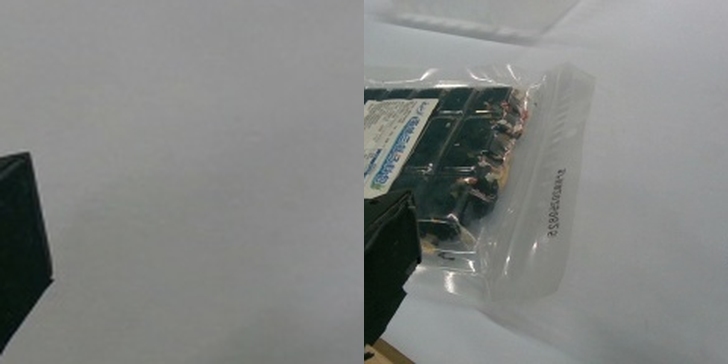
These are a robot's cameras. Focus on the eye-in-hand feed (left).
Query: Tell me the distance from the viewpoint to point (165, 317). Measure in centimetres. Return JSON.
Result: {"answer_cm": 14.7}
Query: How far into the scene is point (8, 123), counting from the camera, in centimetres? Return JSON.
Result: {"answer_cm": 19.7}
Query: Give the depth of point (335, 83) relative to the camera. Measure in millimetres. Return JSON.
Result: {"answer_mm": 188}
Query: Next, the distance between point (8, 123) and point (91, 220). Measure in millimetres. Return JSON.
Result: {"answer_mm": 53}
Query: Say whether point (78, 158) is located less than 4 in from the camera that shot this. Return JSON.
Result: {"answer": false}
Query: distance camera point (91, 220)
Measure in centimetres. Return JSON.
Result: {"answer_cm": 16.9}
